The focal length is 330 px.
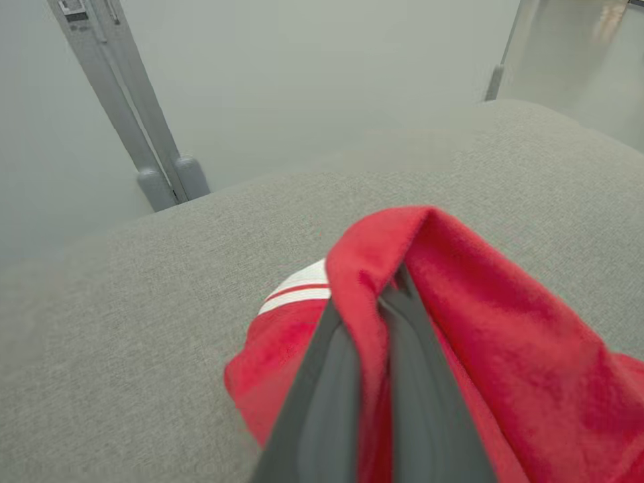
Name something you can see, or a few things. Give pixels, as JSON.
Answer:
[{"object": "garment", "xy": [505, 335]}]

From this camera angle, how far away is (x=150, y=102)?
1.858ft

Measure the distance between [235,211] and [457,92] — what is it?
872 millimetres

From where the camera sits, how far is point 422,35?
2.422ft

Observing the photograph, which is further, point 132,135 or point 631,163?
point 132,135

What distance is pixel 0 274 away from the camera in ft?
1.08

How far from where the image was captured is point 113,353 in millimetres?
252

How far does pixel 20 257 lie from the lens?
619mm

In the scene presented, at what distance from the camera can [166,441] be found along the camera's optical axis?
210 mm

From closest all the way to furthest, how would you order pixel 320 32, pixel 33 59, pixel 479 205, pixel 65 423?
pixel 65 423, pixel 479 205, pixel 33 59, pixel 320 32

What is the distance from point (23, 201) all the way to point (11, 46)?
238 millimetres

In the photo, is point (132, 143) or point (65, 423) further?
point (132, 143)

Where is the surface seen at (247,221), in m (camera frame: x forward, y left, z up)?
(0.342, 0.073, 0.021)

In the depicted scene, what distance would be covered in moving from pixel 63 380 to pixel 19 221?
48.6 cm

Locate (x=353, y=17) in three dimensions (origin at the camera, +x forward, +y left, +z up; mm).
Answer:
(632, -63, 449)

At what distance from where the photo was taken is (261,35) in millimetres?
575

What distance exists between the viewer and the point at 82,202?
616mm

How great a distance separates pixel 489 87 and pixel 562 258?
0.94 m
